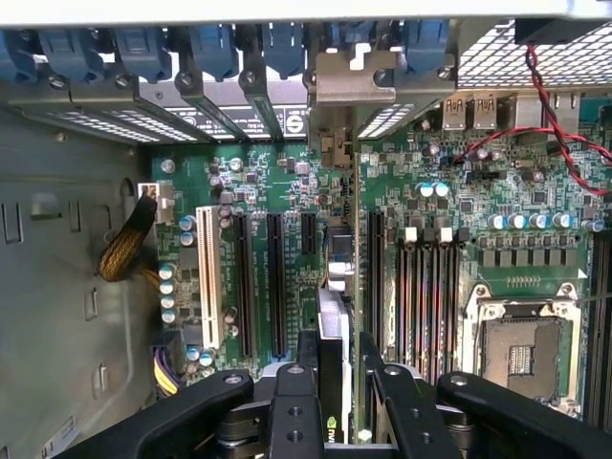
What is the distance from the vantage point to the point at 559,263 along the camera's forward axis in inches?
9.10

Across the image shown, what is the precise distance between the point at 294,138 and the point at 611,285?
0.220m

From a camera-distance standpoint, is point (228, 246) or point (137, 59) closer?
point (137, 59)

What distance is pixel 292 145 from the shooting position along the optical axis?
22.8cm

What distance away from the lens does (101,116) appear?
0.450 feet

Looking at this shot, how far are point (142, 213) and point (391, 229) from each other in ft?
0.465

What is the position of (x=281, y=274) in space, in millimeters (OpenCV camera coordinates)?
(-15, 25, 233)

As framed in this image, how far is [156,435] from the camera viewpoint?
78 mm

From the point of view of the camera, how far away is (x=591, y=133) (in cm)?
22.8

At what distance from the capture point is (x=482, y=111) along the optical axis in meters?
0.210

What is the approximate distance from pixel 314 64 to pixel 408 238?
12.6 centimetres

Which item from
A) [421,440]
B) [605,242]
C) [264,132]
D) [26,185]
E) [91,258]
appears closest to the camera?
[421,440]

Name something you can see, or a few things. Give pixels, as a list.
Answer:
- gpu [336, 287]

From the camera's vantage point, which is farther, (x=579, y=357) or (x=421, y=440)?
(x=579, y=357)

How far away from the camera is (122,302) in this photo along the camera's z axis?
0.206 meters

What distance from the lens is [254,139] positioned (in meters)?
0.221

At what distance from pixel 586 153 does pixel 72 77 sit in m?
0.269

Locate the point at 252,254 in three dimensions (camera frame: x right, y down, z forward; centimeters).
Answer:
(-3.3, 1.3, 23.4)
